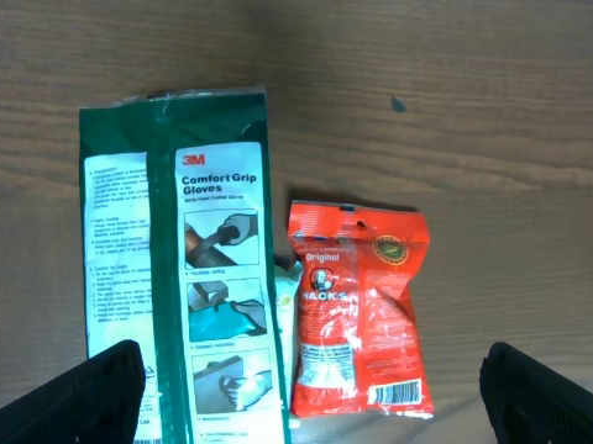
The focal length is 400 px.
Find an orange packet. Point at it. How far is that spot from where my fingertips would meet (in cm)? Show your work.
Where the fingertips would meet: pixel (307, 364), depth ≈ 9.5 cm
Orange packet: pixel (361, 246), depth ≈ 30.6 cm
Forward = object depth − fingertip depth = 30.6 − 9.5 = 21.1 cm
Right of the fingertips ≈ 3.9 cm
Down from the fingertips ≈ -1.6 cm
Distance = √(forward² + right² + down²) = √(21.1² + 3.9² + (-1.6)²) = 21.5 cm
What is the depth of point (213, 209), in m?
0.27
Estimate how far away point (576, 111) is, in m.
0.39
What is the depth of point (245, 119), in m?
0.29
